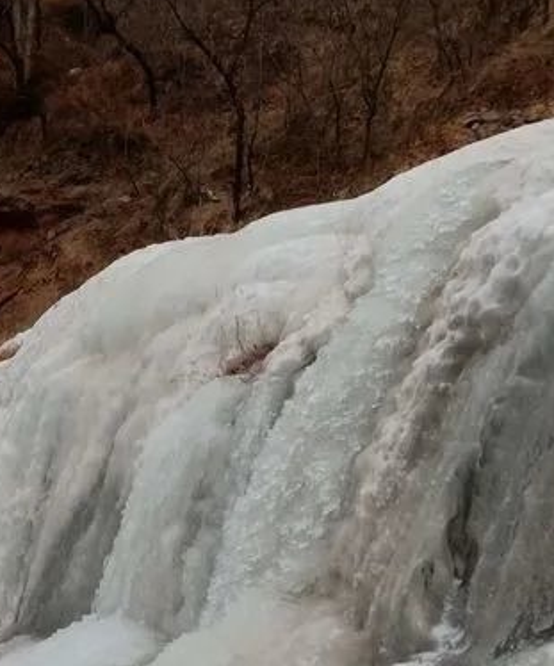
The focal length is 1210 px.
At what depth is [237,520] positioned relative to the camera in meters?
4.25

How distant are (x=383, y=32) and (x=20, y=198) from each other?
5.71 metres

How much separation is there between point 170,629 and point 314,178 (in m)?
9.91

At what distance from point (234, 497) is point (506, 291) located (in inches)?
51.4

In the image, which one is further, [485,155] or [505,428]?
[485,155]

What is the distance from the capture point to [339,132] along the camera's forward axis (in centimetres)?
1371

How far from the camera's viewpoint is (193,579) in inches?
171

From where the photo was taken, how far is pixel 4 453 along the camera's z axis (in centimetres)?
652

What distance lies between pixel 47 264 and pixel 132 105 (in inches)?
134

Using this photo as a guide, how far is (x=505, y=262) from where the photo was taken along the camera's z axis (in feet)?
12.7

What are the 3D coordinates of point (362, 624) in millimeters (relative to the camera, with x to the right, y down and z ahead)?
(246, 843, 3505)

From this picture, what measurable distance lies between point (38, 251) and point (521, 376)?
13.5 meters

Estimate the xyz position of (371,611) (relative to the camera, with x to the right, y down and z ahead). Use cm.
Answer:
(27, 80, 348)

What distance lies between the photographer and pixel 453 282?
413 cm

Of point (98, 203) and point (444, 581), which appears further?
point (98, 203)

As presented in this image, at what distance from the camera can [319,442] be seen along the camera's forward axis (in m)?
4.19

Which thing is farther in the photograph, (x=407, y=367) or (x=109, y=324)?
(x=109, y=324)

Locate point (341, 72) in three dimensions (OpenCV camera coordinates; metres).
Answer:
(0.76, -3.13, 14.68)

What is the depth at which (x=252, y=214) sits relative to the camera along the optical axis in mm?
13941

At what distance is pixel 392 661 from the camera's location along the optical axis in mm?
3304

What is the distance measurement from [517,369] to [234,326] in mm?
2114

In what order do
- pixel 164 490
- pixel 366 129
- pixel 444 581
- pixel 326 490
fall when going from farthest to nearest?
1. pixel 366 129
2. pixel 164 490
3. pixel 326 490
4. pixel 444 581

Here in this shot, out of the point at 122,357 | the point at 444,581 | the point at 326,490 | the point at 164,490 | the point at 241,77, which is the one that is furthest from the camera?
the point at 241,77
